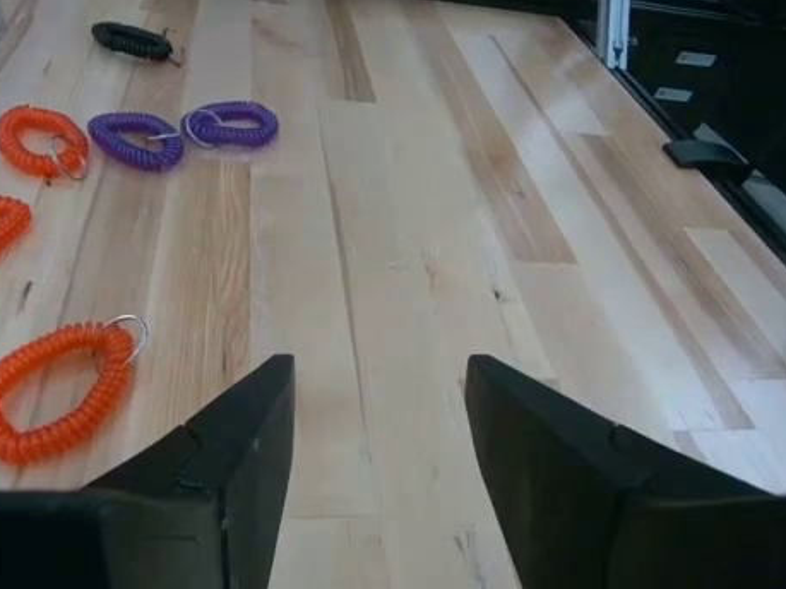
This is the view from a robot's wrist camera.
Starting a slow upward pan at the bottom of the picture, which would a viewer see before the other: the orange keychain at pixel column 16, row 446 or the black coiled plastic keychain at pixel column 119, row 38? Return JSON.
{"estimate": "the orange keychain"}
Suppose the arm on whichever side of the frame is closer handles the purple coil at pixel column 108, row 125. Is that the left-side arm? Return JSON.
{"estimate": "yes"}
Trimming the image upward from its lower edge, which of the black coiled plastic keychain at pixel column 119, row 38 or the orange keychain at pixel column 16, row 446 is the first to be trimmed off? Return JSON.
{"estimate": "the orange keychain"}
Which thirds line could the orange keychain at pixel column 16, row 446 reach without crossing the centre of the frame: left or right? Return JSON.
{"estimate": "left"}
